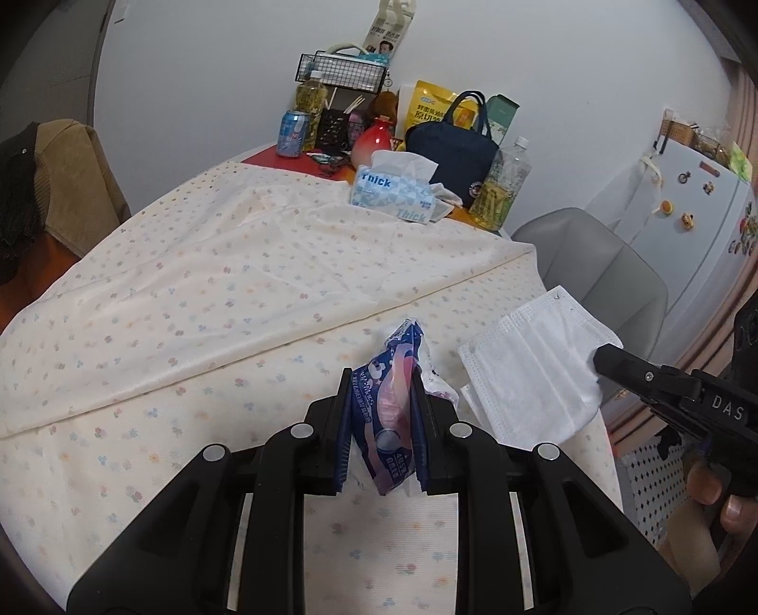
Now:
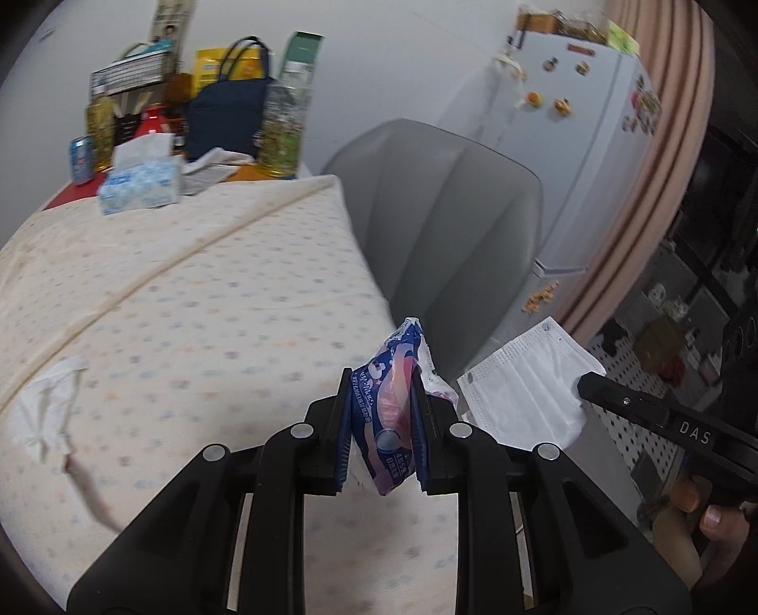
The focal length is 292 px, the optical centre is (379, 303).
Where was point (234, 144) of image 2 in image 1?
[451, 185]
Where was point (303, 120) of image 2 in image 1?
[518, 190]
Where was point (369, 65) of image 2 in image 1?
[546, 142]
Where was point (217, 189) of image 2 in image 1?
[449, 224]
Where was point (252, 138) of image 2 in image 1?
[469, 186]
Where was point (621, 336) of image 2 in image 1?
[676, 443]
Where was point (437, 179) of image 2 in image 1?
[597, 269]
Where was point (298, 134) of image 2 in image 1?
[512, 200]
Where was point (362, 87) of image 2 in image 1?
[537, 160]
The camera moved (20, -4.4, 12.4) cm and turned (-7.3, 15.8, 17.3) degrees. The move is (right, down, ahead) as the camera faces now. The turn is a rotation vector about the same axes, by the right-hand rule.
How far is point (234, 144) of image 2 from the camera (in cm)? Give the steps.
Same point in image 1: (451, 185)
Lens distortion: too large to triangulate
Estimated depth ~ 48.7 cm
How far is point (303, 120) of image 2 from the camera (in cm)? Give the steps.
Same point in image 1: (518, 190)
Lens distortion: too large to triangulate
Estimated depth ~ 46.4 cm
